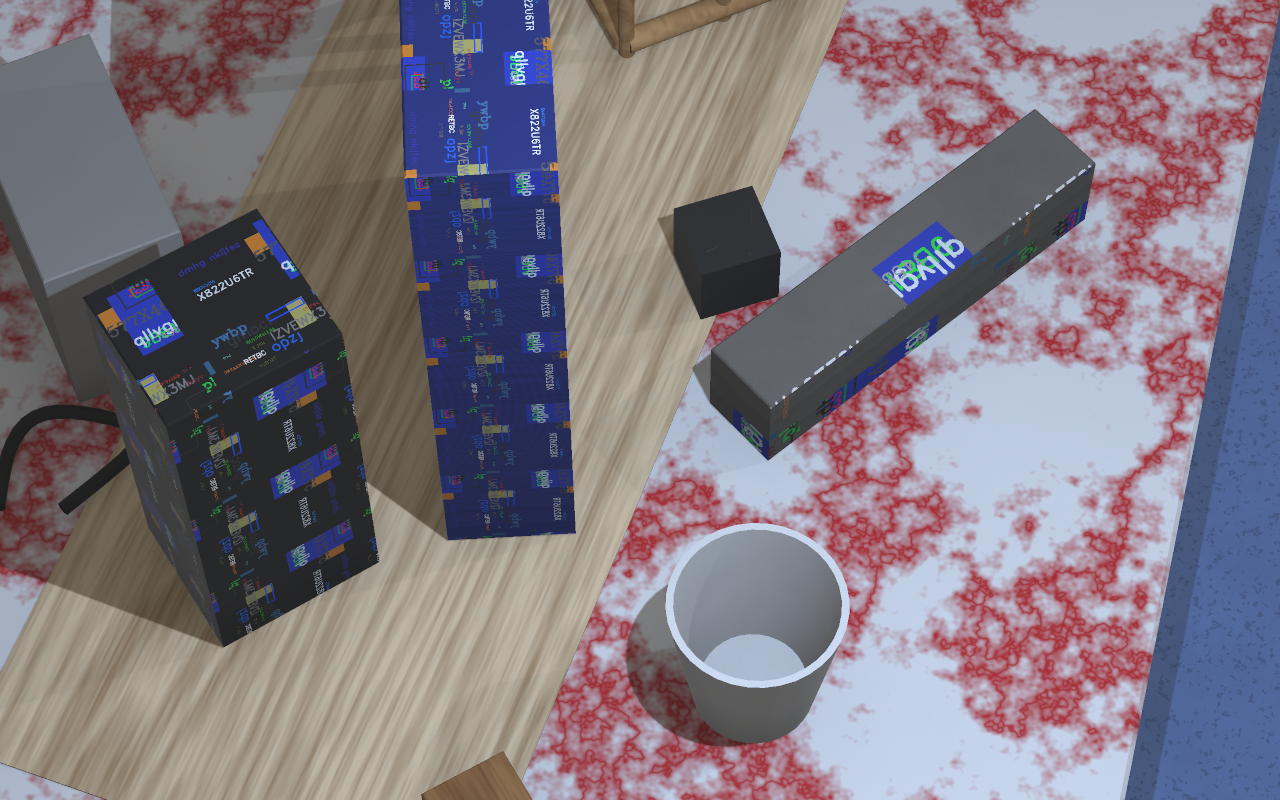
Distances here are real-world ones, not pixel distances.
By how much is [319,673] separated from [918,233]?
0.317 m

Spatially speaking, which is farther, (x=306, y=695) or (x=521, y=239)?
(x=306, y=695)

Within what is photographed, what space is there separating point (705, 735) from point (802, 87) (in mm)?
327

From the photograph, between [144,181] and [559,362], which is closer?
[559,362]

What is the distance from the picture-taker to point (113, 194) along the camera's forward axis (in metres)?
1.381

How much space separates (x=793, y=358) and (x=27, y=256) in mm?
324

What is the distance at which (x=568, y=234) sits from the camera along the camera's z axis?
148.8cm

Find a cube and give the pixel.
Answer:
(726, 252)

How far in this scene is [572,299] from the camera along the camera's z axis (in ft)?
4.824

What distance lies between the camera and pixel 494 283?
1236mm

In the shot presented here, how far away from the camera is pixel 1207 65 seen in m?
1.533

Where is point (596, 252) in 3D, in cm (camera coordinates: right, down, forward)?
(-1.9, -6.6, 148.3)

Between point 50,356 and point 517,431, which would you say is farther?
point 50,356

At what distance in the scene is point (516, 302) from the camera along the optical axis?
124.9 cm

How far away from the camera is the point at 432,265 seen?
4.013 ft

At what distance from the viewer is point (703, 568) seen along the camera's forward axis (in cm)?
133.4

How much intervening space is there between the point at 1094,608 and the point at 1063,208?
0.184 metres

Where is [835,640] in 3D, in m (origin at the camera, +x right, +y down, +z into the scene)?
(0.076, 0.094, 1.302)
